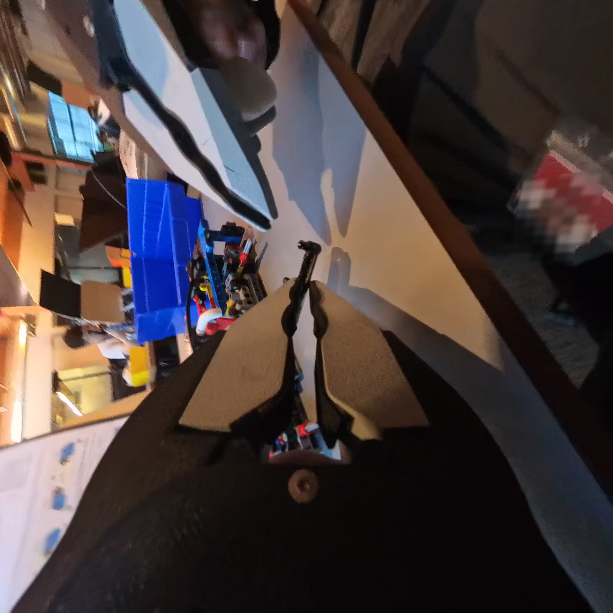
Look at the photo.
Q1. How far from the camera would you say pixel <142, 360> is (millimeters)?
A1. 1834 mm

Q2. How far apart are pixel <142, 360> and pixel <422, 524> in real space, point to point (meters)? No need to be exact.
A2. 2.18 m

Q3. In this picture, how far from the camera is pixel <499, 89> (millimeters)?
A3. 179 mm

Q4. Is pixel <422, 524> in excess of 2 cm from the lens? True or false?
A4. true

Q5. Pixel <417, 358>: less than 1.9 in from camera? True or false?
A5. false

